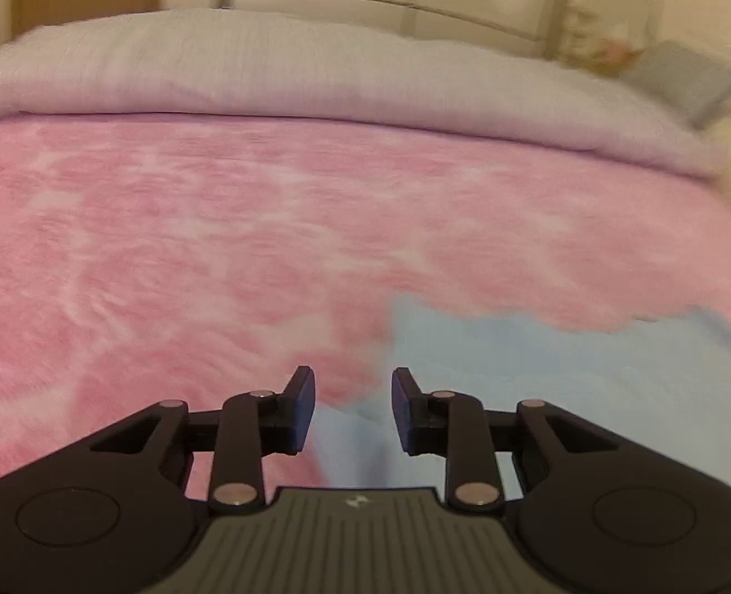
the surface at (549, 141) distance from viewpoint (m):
0.726
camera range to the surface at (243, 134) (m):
0.515
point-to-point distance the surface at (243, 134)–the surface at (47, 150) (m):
0.283
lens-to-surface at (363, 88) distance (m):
0.591
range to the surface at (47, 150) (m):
0.407
